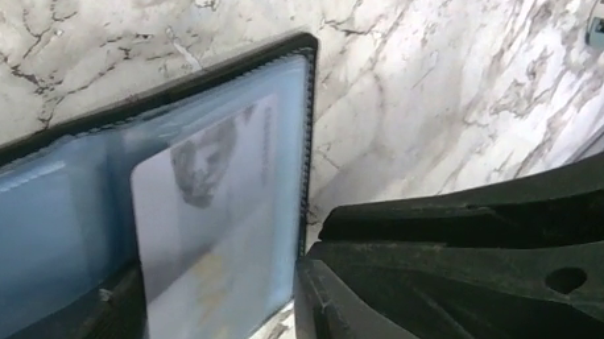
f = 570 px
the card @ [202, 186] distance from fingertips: 22 millimeters
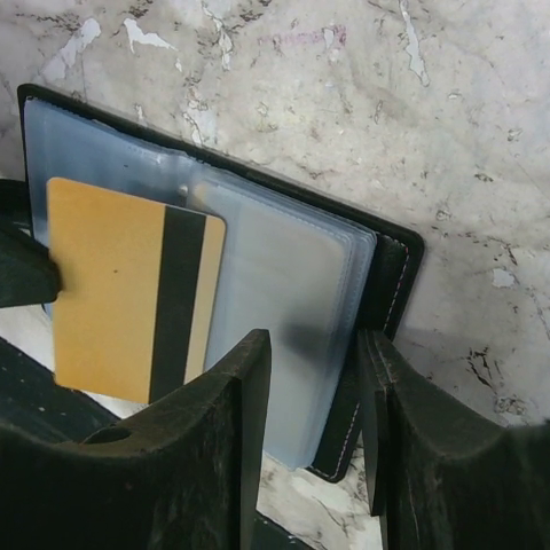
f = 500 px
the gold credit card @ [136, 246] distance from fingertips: 64 millimeters
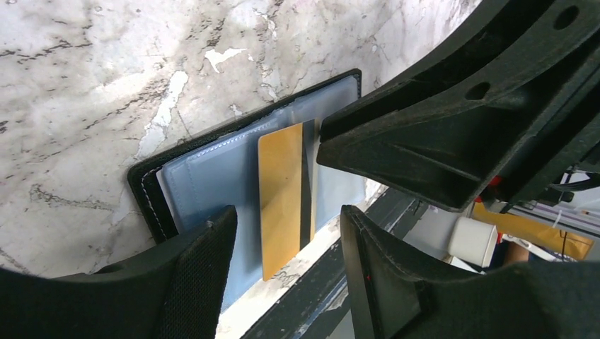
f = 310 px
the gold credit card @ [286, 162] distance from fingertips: 28 millimeters
